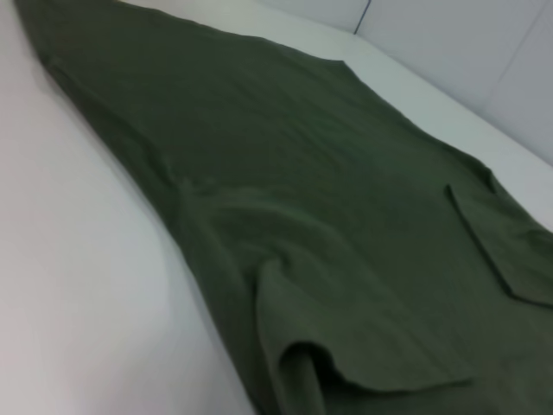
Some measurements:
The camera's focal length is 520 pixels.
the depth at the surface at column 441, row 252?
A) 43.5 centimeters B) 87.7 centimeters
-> A
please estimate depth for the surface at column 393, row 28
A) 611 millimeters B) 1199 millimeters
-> B
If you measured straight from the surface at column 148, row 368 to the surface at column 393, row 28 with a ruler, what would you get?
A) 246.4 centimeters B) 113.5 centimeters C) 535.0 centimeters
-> B
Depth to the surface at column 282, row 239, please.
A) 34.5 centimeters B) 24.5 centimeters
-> A
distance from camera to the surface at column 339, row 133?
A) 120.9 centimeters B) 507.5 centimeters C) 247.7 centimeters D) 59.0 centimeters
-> D
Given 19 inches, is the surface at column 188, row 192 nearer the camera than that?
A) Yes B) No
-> A
